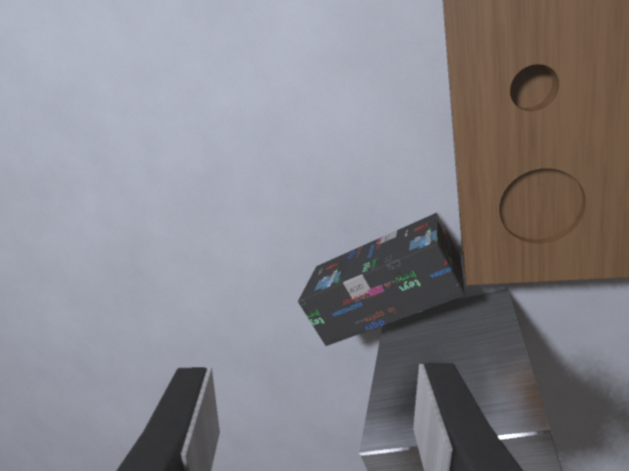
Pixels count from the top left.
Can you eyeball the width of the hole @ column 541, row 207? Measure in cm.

4.0

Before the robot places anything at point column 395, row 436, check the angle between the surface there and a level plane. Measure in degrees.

90

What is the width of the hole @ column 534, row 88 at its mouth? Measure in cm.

2.1

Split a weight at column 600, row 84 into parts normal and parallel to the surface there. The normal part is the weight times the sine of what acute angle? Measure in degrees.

90

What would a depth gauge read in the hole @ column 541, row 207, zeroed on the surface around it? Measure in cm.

0.6

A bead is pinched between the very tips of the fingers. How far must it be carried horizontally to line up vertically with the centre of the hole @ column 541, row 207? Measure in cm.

8.2

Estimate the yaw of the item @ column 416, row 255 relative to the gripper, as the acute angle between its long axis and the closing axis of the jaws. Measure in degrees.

30

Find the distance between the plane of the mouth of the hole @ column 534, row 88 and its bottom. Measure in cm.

1.4

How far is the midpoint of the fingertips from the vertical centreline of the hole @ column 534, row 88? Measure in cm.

9.5

